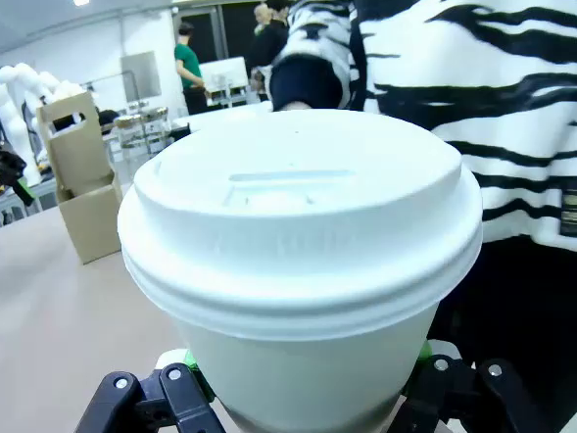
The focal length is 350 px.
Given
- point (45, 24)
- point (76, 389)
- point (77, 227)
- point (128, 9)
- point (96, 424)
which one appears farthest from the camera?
point (128, 9)

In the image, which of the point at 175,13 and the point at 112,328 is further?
the point at 175,13

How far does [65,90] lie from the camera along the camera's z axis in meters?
1.74

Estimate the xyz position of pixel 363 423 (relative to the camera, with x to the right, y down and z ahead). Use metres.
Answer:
(0.023, 0.063, 0.094)

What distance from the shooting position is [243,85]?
4821mm

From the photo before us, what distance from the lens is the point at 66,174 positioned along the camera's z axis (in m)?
0.46

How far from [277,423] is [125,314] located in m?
0.28

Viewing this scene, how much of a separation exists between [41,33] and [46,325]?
6330 mm

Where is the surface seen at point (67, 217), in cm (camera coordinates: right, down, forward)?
(-29.0, 0.1, 40.4)

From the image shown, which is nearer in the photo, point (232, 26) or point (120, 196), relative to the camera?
point (120, 196)

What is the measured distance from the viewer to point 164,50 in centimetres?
520.9

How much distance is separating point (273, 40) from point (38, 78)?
70.28 inches

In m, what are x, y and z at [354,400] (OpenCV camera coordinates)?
(0.017, 0.047, 0.082)

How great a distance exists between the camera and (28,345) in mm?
278

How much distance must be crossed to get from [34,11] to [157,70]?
2331 millimetres

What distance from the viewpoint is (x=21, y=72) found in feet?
4.91

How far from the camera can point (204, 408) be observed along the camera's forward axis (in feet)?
0.26

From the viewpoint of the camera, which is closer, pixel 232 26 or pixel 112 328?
pixel 112 328

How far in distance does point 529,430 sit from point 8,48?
6855 mm

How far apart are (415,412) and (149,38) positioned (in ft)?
20.56

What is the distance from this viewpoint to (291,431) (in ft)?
0.30

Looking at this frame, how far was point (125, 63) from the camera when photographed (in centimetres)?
500.0

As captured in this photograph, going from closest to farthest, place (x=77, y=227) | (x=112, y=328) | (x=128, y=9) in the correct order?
(x=112, y=328) < (x=77, y=227) < (x=128, y=9)
